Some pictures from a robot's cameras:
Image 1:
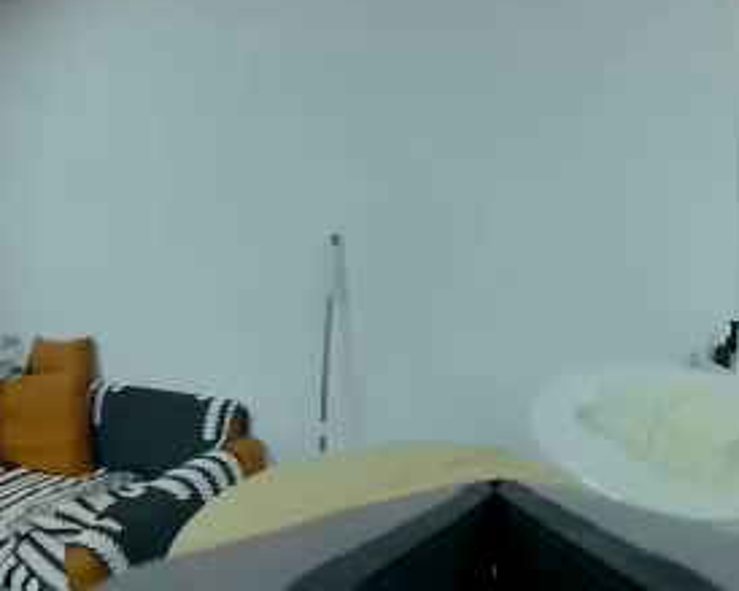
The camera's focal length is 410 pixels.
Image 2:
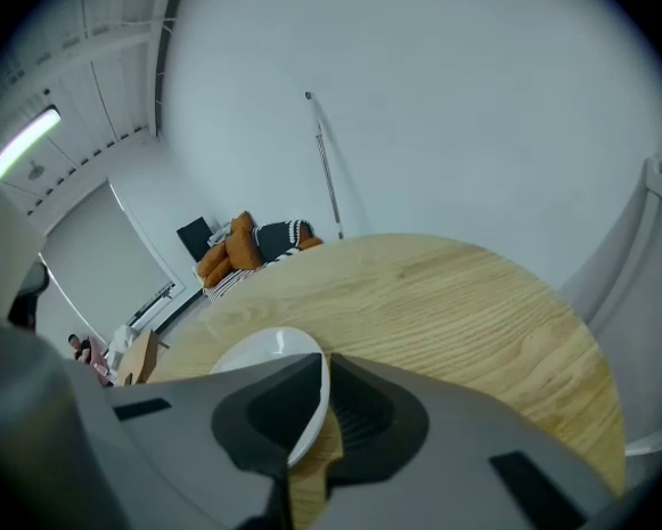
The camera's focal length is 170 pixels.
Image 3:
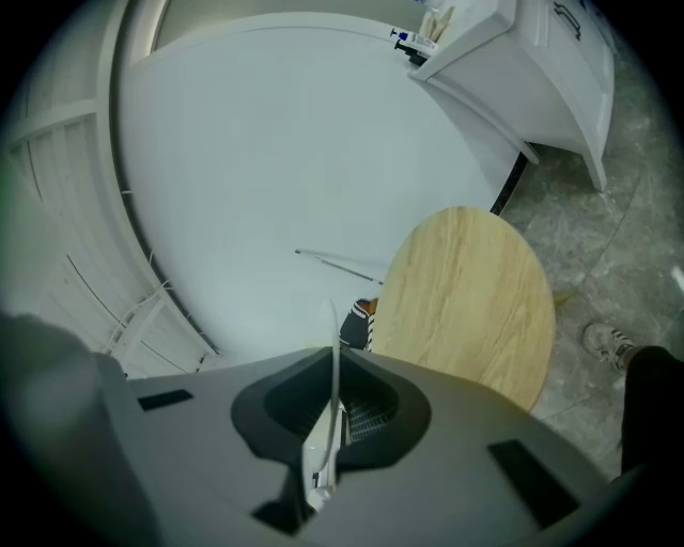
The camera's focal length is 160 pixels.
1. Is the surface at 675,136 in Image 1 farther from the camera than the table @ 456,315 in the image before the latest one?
yes
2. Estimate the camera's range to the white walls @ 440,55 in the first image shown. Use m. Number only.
1.021
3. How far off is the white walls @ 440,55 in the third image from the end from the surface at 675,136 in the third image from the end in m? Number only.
0.691
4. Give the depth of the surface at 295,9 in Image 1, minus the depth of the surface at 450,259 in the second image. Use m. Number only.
0.954
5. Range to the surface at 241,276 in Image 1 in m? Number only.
1.267
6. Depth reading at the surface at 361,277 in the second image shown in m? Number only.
0.237
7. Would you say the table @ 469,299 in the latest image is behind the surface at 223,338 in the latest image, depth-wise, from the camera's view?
no
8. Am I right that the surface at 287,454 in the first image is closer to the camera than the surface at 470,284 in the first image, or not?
no
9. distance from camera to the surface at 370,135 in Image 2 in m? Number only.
0.475
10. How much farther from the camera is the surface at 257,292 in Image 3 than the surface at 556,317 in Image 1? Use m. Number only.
0.281
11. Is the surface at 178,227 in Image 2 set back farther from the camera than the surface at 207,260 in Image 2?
yes
